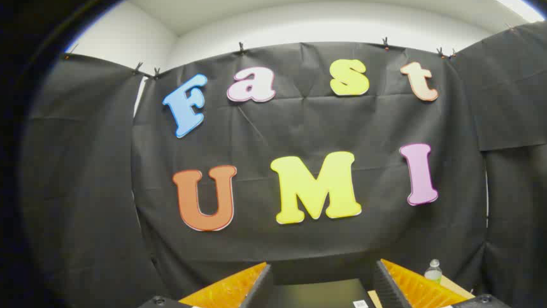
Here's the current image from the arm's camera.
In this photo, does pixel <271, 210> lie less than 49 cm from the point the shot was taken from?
no
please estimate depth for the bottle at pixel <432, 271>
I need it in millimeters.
392 mm
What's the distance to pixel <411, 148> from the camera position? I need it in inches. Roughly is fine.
30 in
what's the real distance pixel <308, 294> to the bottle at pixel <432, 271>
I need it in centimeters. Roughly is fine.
41 cm
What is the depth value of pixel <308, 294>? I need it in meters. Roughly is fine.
0.43 m
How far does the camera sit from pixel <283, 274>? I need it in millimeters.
687 mm
